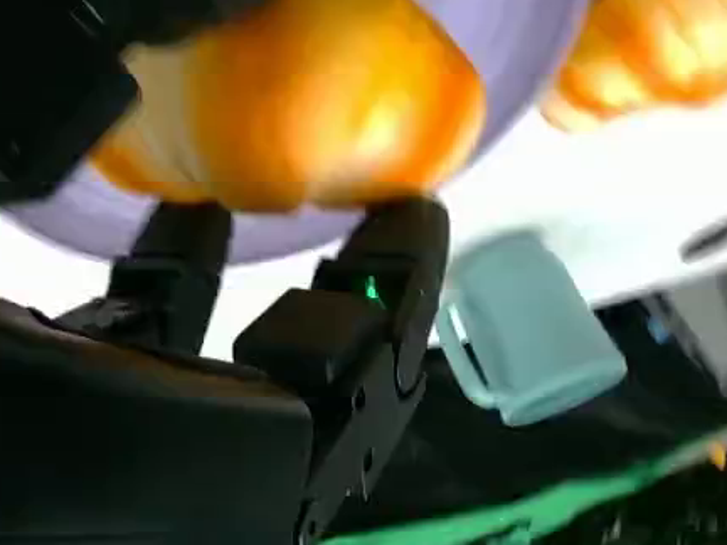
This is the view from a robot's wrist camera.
Question: For my lab report, what is the width of the teal mug? Report lengths in cm. Round it.
Answer: 9 cm

